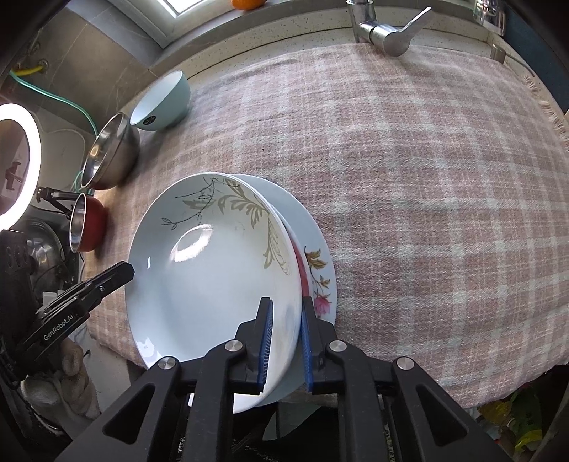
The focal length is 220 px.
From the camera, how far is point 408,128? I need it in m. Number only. 0.161
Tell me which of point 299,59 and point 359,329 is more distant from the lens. point 299,59
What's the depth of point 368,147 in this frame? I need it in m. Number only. 0.171
